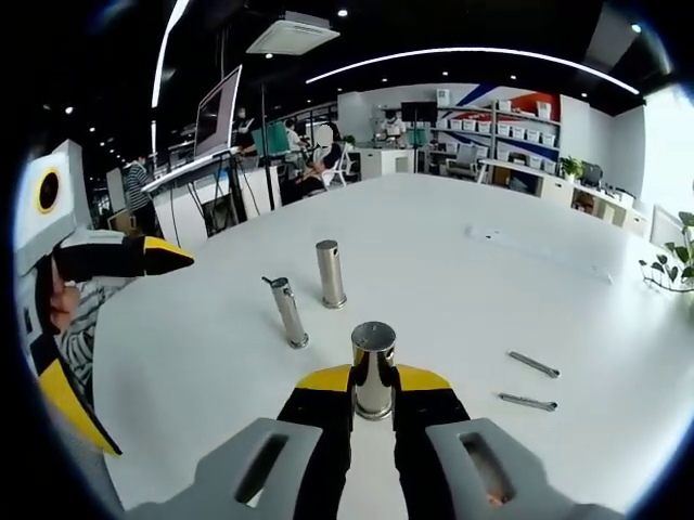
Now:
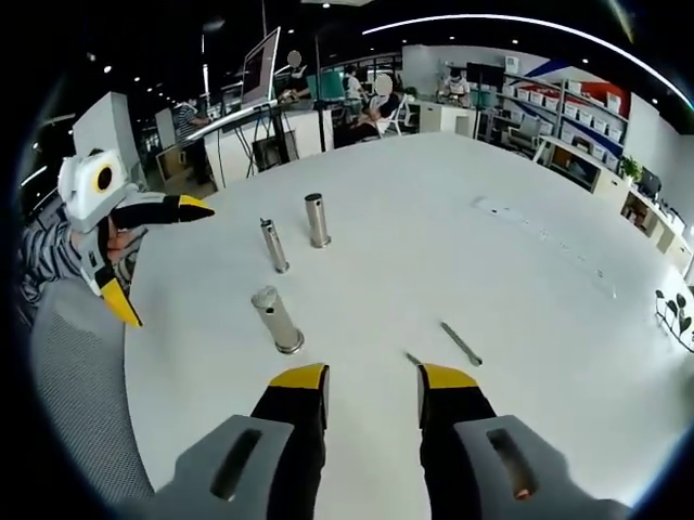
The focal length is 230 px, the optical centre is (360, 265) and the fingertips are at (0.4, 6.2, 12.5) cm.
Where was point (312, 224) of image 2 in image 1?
[325, 280]
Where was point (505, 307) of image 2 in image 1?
[547, 320]
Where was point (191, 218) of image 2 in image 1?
[161, 270]
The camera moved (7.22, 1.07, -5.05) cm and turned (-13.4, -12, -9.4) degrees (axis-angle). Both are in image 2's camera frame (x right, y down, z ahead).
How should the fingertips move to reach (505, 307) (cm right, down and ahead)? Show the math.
Same point in image 1: (547, 320)
Lens distortion: too large to triangulate
Depth ≈ 19.5 cm
Right of the camera ≈ 14.5 cm
Down from the camera ≈ 4.2 cm
Offset = (right, down, depth) - fingertips = (14.5, 4.2, 19.5) - (0.4, 6.2, 12.5) = (14.1, -2.0, 7.0) cm
Would the fingertips close on that exact spot? no
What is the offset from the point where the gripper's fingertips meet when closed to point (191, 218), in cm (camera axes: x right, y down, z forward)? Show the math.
Same point in image 1: (161, 270)
Lens distortion: too large to triangulate
Depth ≈ 20.9 cm
Right of the camera ≈ -19.6 cm
Down from the camera ≈ -5.5 cm
Offset = (right, down, depth) - fingertips = (-19.6, -5.5, 20.9) - (0.4, 6.2, 12.5) = (-20.0, -11.7, 8.4) cm
Would the fingertips close on that exact spot? no
